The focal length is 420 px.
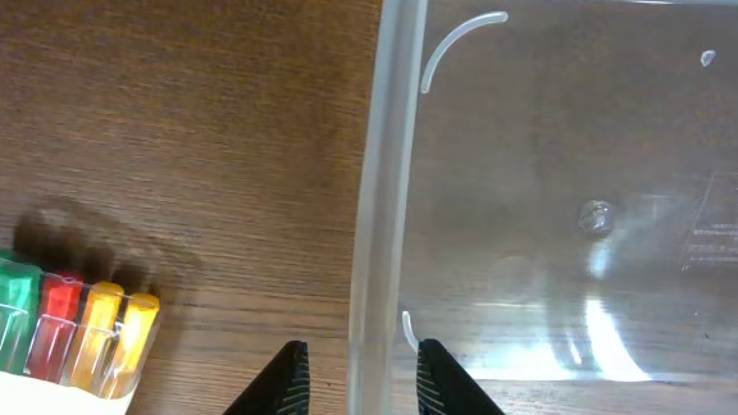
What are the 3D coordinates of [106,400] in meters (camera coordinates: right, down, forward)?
(-0.101, 0.075, 0.157)

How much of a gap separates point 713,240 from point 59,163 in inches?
10.45

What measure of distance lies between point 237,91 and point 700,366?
23.8 cm

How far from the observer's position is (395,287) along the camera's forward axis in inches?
6.89

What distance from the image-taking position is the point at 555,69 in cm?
15.4

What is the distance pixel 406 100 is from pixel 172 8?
88mm

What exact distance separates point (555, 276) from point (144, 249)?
0.171 metres

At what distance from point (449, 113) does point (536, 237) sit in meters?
0.063

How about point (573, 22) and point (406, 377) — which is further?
point (406, 377)

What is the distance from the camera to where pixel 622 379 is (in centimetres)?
19.3

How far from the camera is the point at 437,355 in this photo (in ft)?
0.271

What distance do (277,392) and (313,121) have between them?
108 mm

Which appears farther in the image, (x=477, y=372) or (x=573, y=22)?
(x=477, y=372)

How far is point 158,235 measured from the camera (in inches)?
6.49

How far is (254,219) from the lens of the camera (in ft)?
0.541

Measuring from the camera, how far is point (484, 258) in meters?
0.173

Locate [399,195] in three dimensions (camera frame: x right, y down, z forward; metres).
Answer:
(0.012, -0.005, 0.164)

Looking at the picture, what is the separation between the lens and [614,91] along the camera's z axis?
157mm

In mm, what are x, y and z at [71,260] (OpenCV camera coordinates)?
(-121, 22, 166)

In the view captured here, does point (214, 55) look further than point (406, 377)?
No

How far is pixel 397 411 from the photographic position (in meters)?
0.193
